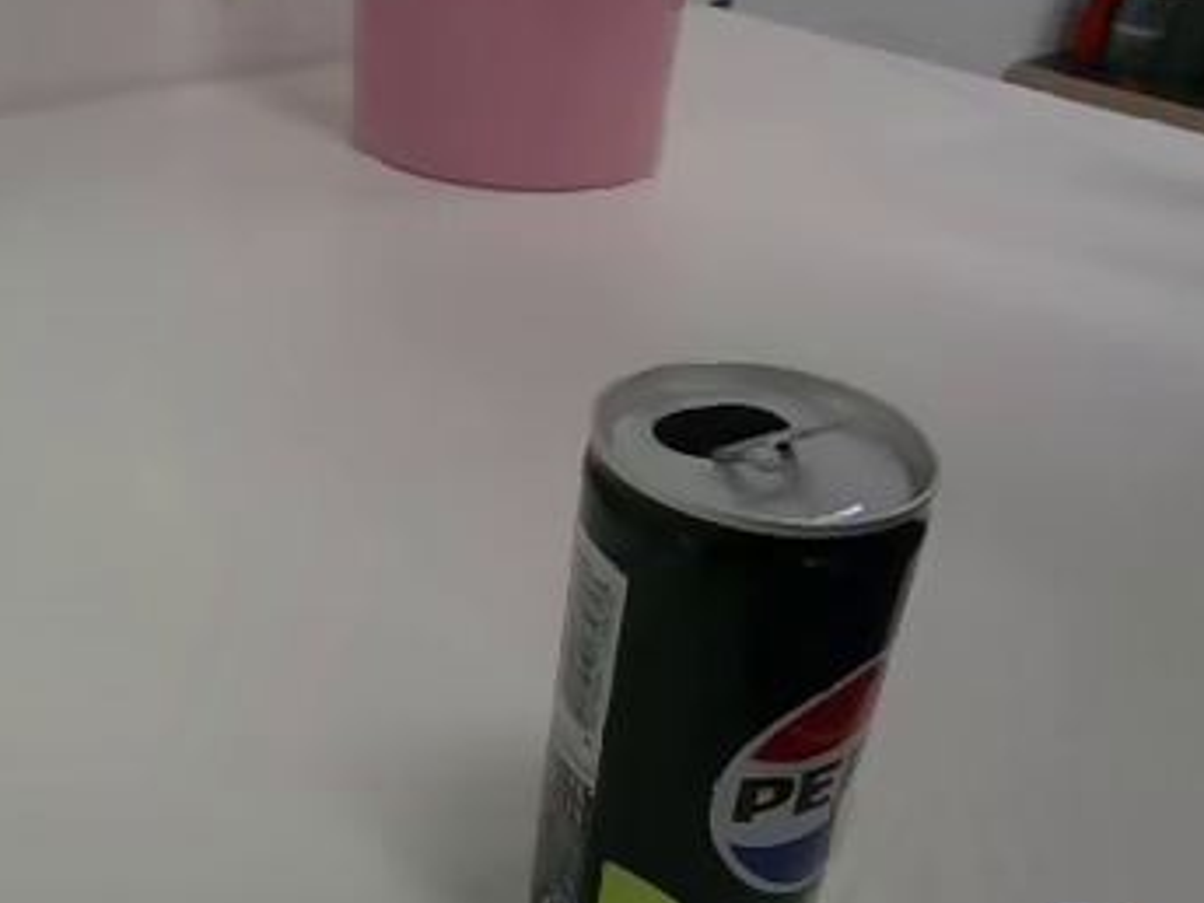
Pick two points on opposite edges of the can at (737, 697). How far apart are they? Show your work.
Physical size ≈ 4.8 cm
Edge pixels: (562, 662), (867, 724)
Size in pixels = √((867 − 562)² + (724 − 662)²) = 311 px
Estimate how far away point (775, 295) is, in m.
0.54
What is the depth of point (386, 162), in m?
0.64
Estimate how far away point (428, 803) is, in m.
0.28
